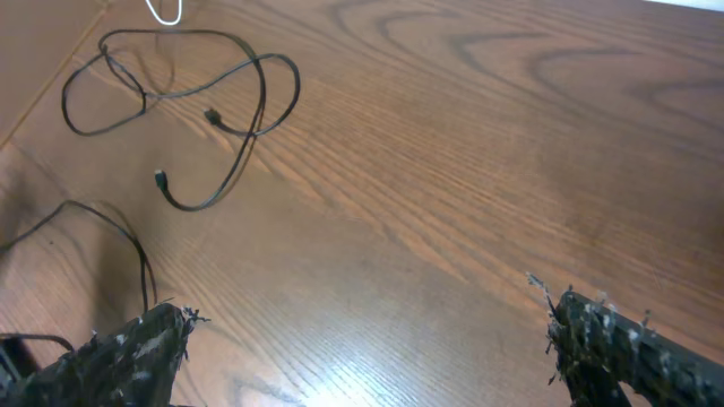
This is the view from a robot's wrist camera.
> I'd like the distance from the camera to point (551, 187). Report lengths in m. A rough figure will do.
Looks like 0.35 metres.
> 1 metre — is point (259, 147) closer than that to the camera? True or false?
True.
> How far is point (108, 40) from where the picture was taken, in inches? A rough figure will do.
Roughly 28 inches from the viewpoint.
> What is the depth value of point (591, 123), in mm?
Somewhere near 358 millimetres.
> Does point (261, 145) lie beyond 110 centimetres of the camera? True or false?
False.
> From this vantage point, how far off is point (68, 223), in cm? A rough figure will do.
Close to 57 centimetres.
